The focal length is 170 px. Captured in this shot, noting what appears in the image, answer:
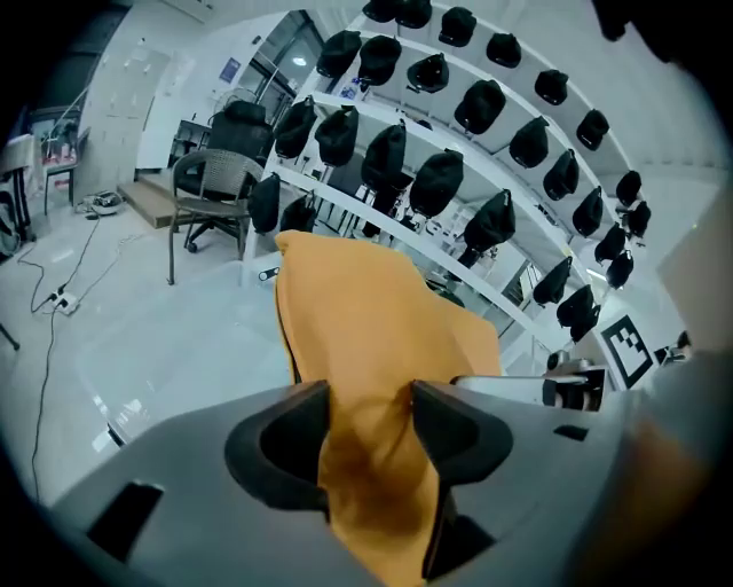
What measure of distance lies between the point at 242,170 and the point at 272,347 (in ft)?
3.471

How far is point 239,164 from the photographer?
755mm

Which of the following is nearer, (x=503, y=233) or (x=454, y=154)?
(x=454, y=154)

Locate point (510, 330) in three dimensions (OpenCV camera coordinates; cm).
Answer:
(125.0, 31.2, 127.9)

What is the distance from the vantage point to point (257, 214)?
0.616 meters

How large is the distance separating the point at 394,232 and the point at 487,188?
44.9 centimetres

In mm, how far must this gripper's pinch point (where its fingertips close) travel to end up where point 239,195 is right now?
1306

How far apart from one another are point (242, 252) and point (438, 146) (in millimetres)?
1014

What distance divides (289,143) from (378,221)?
1.583 feet

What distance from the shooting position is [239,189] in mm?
823

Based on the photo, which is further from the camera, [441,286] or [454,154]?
[441,286]

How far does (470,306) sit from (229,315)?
10.803 feet

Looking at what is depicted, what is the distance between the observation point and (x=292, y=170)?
605 millimetres

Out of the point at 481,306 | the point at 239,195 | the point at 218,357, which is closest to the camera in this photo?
the point at 218,357

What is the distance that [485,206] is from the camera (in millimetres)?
510

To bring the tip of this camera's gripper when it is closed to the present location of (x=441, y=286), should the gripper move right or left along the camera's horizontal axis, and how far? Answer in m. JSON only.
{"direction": "right", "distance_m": 0.472}

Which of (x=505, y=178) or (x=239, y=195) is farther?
(x=239, y=195)

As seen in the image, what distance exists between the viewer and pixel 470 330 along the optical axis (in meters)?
0.515

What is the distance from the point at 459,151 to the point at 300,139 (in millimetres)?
602

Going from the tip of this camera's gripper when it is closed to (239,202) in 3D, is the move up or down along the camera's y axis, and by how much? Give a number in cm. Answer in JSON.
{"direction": "up", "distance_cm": 66.0}

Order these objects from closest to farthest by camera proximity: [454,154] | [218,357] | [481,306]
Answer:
[454,154] → [218,357] → [481,306]

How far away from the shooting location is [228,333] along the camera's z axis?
0.607 m

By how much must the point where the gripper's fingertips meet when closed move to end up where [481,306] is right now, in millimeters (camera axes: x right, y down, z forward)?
(2053, 150, 2758)

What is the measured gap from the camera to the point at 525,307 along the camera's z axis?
3.943 ft

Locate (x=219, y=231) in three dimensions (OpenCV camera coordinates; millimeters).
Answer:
(-1286, -554, 1159)

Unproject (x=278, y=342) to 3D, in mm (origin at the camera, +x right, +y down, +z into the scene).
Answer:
(-406, 209, 711)

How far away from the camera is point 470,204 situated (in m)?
0.944
